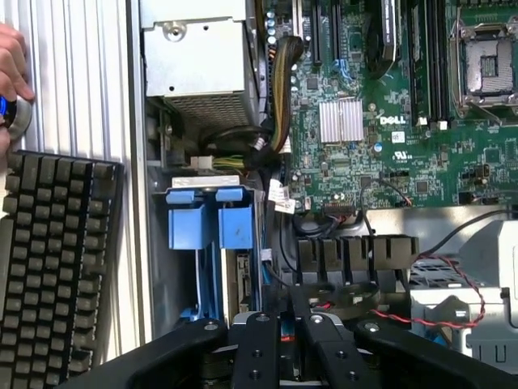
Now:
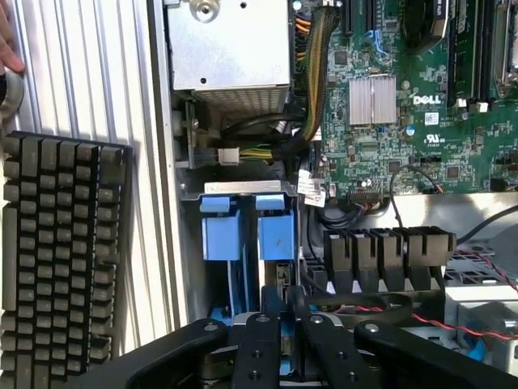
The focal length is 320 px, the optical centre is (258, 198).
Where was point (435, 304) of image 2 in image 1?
[402, 306]
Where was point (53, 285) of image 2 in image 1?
[40, 295]
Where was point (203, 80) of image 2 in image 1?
[171, 88]
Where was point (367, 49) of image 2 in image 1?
[335, 76]
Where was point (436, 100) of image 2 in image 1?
[401, 121]
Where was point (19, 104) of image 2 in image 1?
[26, 128]
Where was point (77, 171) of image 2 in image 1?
[71, 184]
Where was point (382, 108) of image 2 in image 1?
[350, 127]
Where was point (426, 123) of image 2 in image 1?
[394, 141]
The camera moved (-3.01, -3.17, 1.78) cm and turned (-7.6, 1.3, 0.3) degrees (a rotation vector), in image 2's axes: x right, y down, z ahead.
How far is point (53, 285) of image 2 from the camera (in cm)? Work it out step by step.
In image 1: (40, 295)
Lens distortion: small
Without the rotation = (40, 295) rotated by (7.6, -1.3, -0.3) degrees = (37, 252)
Shift in y = 252 - 285 = -33 px
Pixels from centre = 252 - 198 = 54 px
Depth = (focal length * move down - pixels from centre * move ahead) / shift = (320 * (-3.17) - 54 * 1.78) / (-33) = (-1014.4 - 96.12) / (-33) = -1110.52 / (-33) = 33.7 cm
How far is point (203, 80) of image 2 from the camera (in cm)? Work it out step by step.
In image 1: (171, 88)
Lens distortion: small
Without the rotation = (171, 88) rotated by (7.6, -1.3, -0.3) degrees = (157, 38)
Shift in x = 157 - 203 = -46 px
Pixels from centre = 157 - 258 = -101 px
Depth = (focal length * move right - pixels from centre * move ahead) / shift = (320 * (-3.01) - (-101) * 1.78) / (-46) = (-963.2 - (-179.78)) / (-46) = -783.42 / (-46) = 17.0 cm
